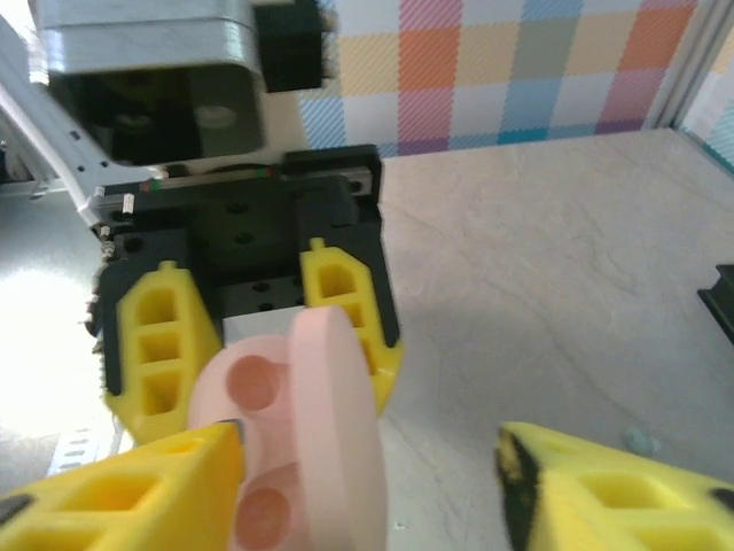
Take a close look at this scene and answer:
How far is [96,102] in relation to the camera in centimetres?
9.1

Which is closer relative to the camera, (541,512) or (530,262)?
(541,512)

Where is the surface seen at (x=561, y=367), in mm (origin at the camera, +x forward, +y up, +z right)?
(438, -89, 195)

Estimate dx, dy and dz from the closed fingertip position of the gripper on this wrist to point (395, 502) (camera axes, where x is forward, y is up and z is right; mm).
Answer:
(269, -147, 26)

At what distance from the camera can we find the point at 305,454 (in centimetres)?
7.7

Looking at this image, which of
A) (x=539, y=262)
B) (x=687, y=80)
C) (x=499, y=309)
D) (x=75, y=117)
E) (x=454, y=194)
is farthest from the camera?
(x=687, y=80)

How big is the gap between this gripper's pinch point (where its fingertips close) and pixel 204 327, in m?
0.069

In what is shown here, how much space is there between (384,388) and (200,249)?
0.080 m

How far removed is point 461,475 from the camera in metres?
0.374

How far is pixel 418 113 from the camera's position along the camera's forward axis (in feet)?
2.366

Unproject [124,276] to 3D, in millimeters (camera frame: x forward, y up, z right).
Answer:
(128, 0, -68)

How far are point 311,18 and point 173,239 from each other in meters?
0.074

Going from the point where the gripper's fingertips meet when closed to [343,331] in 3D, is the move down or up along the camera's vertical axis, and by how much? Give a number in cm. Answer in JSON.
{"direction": "up", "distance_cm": 2.3}

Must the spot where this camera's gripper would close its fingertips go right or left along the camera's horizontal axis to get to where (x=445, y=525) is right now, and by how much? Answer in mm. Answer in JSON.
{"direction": "right", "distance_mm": 64}

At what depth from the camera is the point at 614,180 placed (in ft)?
2.092

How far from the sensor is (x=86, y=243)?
1.956 ft

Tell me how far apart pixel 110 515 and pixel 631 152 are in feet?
2.621

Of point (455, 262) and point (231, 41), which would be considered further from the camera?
point (455, 262)

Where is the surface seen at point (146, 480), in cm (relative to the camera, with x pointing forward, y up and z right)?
(7.0, -3.2, -3.4)

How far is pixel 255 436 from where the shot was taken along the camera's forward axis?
11.0 cm

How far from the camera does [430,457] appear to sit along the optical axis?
386 mm

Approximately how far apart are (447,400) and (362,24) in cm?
50.7

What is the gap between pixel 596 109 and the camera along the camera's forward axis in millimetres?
755

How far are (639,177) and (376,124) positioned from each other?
0.397 meters

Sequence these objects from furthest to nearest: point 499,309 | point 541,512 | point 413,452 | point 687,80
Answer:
1. point 687,80
2. point 499,309
3. point 413,452
4. point 541,512

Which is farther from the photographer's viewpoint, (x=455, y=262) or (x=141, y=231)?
(x=455, y=262)

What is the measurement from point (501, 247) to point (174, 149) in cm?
49.4
